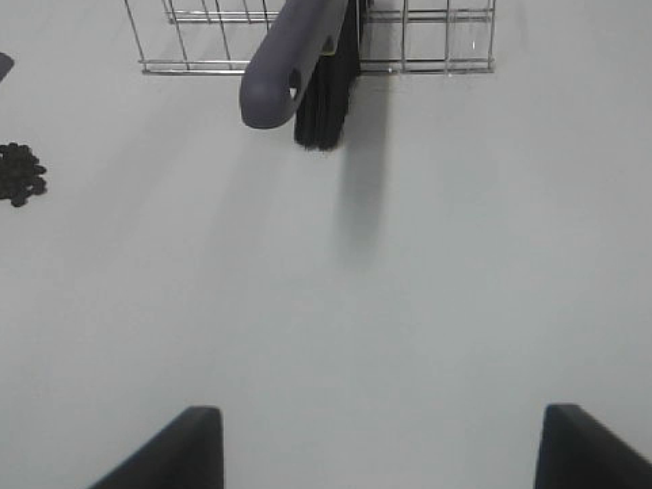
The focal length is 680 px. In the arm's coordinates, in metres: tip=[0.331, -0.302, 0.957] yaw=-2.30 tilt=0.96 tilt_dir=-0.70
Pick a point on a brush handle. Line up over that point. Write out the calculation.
Brush handle: pixel (307, 26)
Going straight down, the gripper lands: below the image
Offset right in the image ≈ -0.041 m
Offset up in the image ≈ 0.286 m
Image right, in the arm's axes = (cos(yaw), sin(yaw)) = (cos(-2.30), sin(-2.30)) = (-0.666, -0.746)
Image up, in the arm's axes = (-sin(yaw), cos(yaw)) = (0.746, -0.666)
Move = offset right × image right + offset up × image up = -0.041 × (-0.666, -0.746) + 0.286 × (0.746, -0.666) = (0.241, -0.160) m
Goal = tip + move = (0.331, -0.302) + (0.241, -0.160) = (0.572, -0.462) m
Length of the move = √(0.241² + (-0.160)²) = 0.289 m
Lined up already (within 0.02 m)? 0.289 ≥ 0.02, so no
